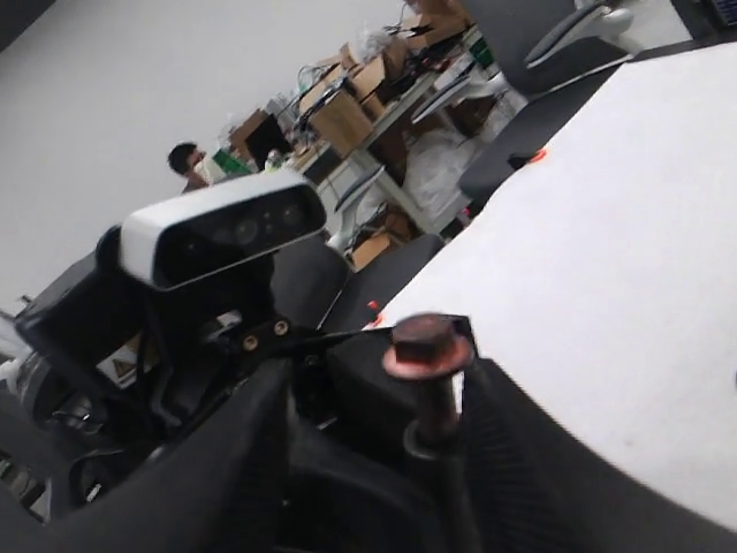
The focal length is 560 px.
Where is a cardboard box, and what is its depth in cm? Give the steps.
Position in the image: (339, 121)
Opposite edges: (324, 105), (362, 142)
Size in the image = √((362 − 324)² + (142 − 105)²) = 53 px
True size ≈ 21.9 cm
Depth = focal length × true size / size in the image = 560 × 21.9 / 53 = 231.4 cm
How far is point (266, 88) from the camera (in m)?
3.543
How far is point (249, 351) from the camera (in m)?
0.191
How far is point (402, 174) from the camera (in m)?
2.875
